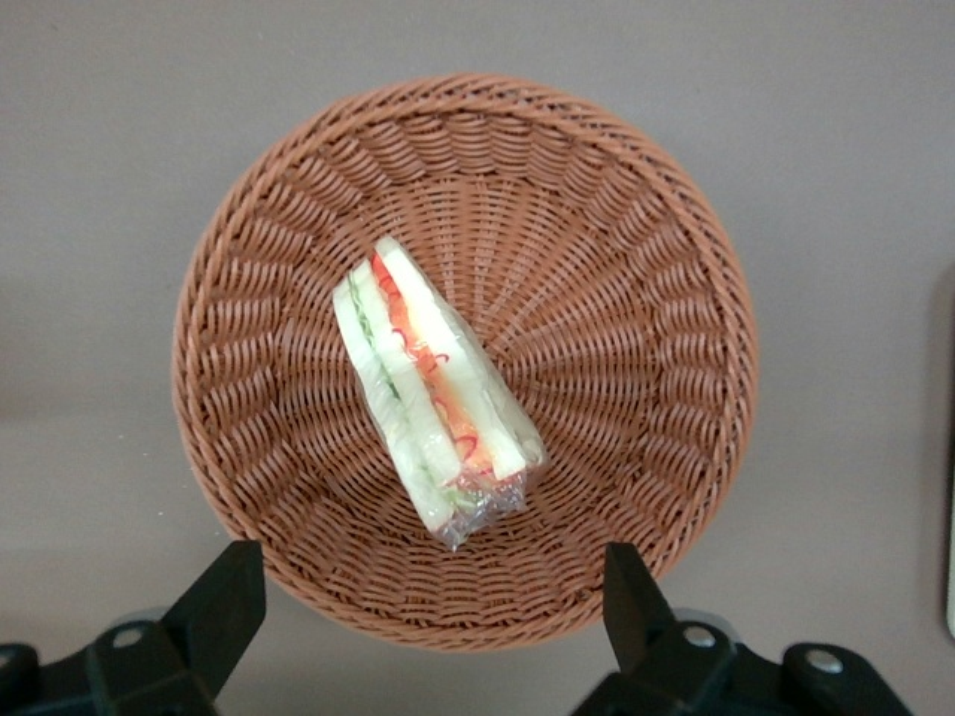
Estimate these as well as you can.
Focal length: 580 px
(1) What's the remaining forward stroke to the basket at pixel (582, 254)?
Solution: roughly 172 mm
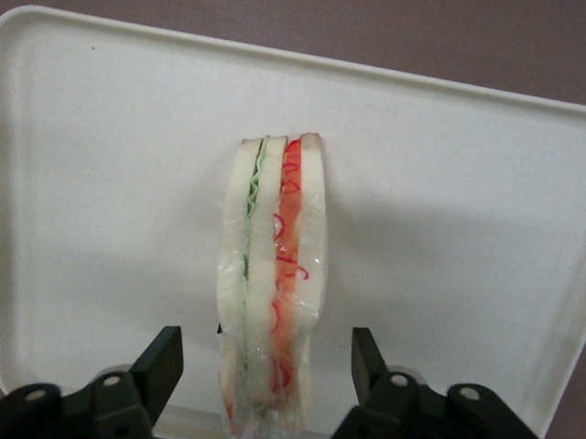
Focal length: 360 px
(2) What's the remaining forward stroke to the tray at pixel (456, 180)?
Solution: roughly 60 mm
